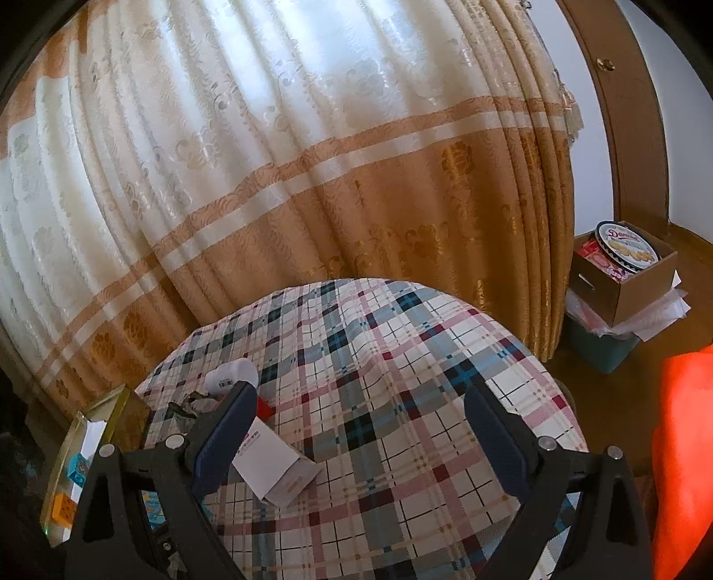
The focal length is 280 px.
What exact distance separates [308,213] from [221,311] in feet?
0.803

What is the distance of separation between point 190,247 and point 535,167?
67.9 cm

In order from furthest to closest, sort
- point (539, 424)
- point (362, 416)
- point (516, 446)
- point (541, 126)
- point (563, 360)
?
point (563, 360) > point (541, 126) > point (362, 416) > point (539, 424) > point (516, 446)

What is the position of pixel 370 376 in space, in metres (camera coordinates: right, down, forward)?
(0.008, 0.054, 0.213)

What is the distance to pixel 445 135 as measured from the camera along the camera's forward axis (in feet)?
1.525

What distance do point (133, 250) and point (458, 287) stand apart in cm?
70.5

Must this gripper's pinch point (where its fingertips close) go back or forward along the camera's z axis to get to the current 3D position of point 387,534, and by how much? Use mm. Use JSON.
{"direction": "back", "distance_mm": 21}

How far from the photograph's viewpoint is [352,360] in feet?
0.779

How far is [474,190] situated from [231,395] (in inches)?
23.26

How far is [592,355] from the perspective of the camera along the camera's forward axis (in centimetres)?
57.9

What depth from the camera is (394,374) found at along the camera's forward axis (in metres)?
0.203

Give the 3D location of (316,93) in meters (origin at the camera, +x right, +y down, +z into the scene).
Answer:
(-0.071, -0.355, 0.348)

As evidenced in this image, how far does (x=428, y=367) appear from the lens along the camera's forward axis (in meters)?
0.192

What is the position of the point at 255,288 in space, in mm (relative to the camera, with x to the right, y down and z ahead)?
(-182, -32, 453)

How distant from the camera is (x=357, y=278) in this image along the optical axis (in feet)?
1.639

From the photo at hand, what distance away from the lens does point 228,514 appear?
14.3 cm

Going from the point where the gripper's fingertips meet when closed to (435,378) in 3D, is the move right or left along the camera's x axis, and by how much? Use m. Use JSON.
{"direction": "right", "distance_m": 0.052}

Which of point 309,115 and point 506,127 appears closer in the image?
point 309,115

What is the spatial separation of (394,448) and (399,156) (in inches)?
18.30

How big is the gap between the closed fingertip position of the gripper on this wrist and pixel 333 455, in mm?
77

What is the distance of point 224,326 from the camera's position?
0.390 meters

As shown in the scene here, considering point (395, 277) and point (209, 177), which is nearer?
point (209, 177)

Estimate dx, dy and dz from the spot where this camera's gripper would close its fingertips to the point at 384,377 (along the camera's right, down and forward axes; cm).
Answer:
(1.8, 1.6, 7.2)

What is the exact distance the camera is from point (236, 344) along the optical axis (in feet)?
1.128

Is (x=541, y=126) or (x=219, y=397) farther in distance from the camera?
(x=541, y=126)

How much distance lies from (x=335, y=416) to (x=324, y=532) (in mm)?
91

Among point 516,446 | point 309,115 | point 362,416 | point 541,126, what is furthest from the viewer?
point 541,126
